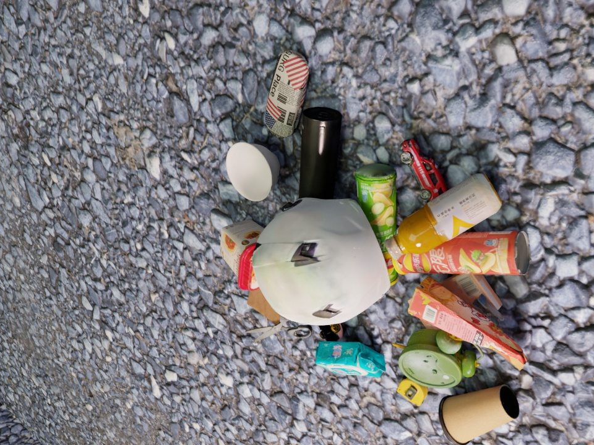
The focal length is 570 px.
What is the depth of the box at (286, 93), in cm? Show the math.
Edges: (297, 52), (277, 136)
Real span parallel to the image plane ~ 15.5 cm
Apparent span = sqrt((297 - 277)**2 + (136 - 52)**2) = 86 px
Distance = focal length * real span / apparent span = 570 * 15.5 / 86 = 102.7 cm
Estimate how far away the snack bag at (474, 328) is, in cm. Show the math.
Edges: (414, 291), (525, 363)
Real span parallel to the image plane ~ 21.6 cm
Apparent span = sqrt((525 - 414)**2 + (363 - 291)**2) = 132 px
Distance = focal length * real span / apparent span = 570 * 21.6 / 132 = 93.3 cm
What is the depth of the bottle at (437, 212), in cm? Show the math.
Edges: (387, 251), (494, 187)
Real span parallel to the image plane ~ 19.2 cm
Apparent span = sqrt((494 - 387)**2 + (251 - 187)**2) = 125 px
Distance = focal length * real span / apparent span = 570 * 19.2 / 125 = 87.6 cm
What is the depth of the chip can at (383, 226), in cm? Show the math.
Edges: (389, 166), (391, 286)
Real span parallel to the image plane ~ 21.1 cm
Apparent span = sqrt((391 - 389)**2 + (286 - 166)**2) = 120 px
Distance = focal length * real span / apparent span = 570 * 21.1 / 120 = 100.2 cm
